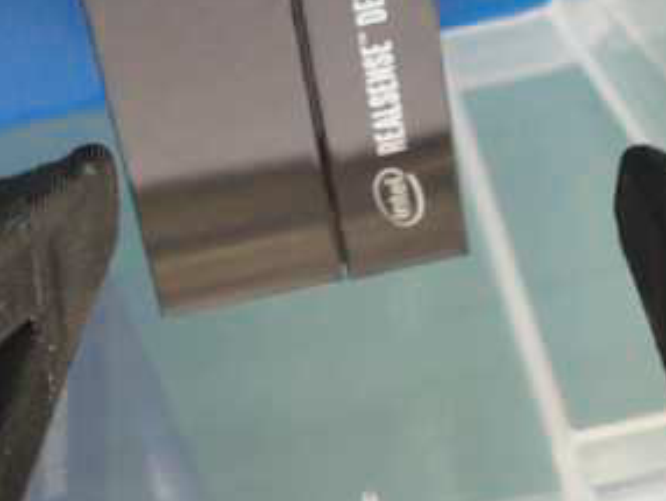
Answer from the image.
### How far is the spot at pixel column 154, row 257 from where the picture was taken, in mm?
237 mm

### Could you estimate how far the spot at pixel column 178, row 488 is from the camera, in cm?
24.3 cm

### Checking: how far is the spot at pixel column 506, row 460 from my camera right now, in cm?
22.9 cm

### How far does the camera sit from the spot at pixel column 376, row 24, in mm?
221 mm

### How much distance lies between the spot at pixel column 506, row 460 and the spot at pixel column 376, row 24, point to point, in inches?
2.7 in

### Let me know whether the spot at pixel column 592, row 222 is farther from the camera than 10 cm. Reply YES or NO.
YES

